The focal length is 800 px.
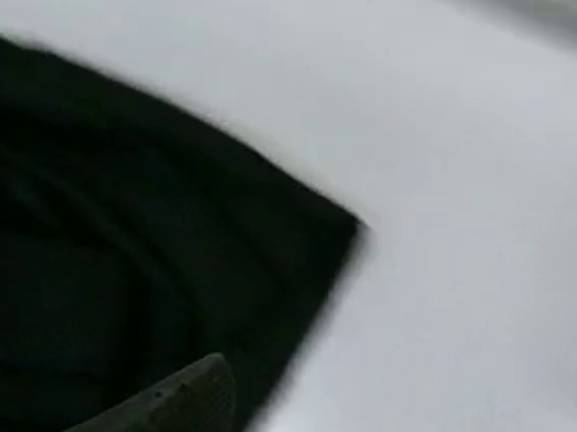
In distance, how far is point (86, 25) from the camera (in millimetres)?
616

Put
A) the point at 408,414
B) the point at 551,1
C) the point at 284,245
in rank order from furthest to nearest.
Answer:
the point at 551,1, the point at 284,245, the point at 408,414

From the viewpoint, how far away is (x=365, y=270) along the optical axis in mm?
529

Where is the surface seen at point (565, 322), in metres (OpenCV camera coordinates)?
(0.180, 0.070, 0.500)

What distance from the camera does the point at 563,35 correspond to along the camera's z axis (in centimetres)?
57.9

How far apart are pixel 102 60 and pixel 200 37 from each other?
2.72 inches

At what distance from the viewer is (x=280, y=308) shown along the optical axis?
522 mm

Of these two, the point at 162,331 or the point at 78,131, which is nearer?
the point at 162,331

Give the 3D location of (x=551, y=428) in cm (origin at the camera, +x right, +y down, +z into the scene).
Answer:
(16.4, 13.4, 47.7)

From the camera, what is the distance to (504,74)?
0.570 meters

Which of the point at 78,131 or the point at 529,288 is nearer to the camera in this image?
the point at 529,288

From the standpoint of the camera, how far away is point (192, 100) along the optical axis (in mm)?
586

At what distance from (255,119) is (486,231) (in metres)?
0.178

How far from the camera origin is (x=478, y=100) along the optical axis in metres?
0.564

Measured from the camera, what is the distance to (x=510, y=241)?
0.524 meters

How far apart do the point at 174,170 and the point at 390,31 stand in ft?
0.605
